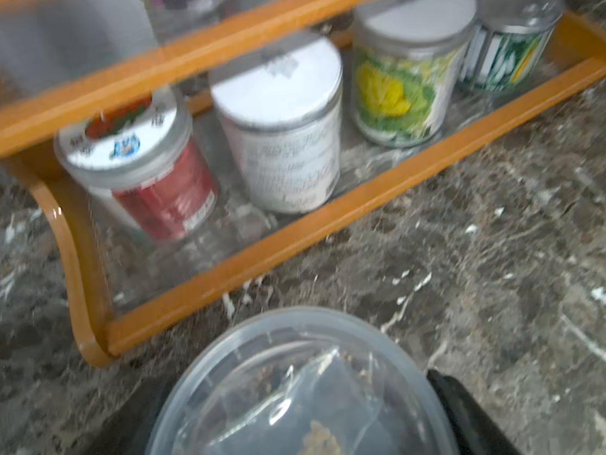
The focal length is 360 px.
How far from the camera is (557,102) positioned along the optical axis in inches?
13.14

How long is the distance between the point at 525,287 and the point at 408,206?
0.10 meters

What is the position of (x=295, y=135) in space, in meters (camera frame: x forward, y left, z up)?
(0.212, 0.004, 0.052)

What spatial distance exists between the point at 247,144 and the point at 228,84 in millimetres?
35

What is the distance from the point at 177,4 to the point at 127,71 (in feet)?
0.17

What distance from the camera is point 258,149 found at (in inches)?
8.75

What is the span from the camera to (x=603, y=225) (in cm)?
27.6

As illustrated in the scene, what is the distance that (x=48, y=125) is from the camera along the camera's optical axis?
0.498 feet

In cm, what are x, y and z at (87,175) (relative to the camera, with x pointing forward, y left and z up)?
(21.2, 12.6, 3.0)

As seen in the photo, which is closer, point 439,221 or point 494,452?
point 494,452

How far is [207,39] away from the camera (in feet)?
0.54

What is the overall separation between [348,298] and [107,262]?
0.19 m

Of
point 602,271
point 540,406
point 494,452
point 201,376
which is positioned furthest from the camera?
point 602,271

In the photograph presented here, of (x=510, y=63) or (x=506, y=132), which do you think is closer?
(x=510, y=63)

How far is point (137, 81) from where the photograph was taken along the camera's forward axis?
157 millimetres

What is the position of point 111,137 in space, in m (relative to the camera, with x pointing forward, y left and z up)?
(0.216, 0.116, 0.052)

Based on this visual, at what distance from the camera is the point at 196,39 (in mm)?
164

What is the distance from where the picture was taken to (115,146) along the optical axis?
213mm

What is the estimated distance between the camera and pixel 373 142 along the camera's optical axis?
0.31m

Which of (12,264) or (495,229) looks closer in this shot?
(495,229)

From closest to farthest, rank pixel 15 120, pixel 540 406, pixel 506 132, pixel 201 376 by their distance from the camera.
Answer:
pixel 201 376 < pixel 15 120 < pixel 540 406 < pixel 506 132

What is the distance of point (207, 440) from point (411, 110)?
246 millimetres

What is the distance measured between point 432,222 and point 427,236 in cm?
1.2
